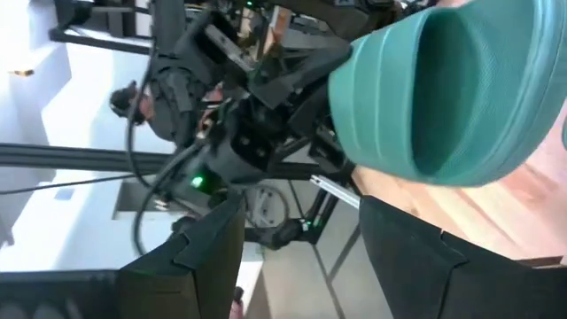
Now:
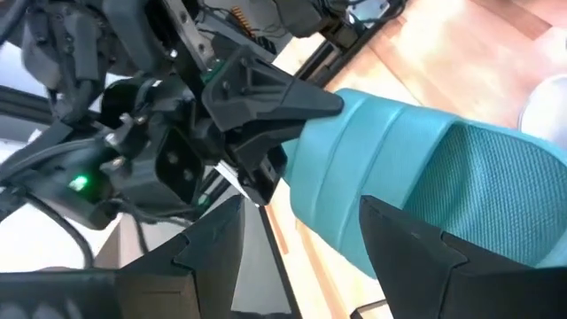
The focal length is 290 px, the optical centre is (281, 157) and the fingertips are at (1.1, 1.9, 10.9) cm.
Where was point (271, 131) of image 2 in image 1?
[311, 97]
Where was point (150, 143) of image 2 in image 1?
[227, 133]
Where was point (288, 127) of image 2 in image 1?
[320, 87]
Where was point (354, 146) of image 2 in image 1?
[365, 78]
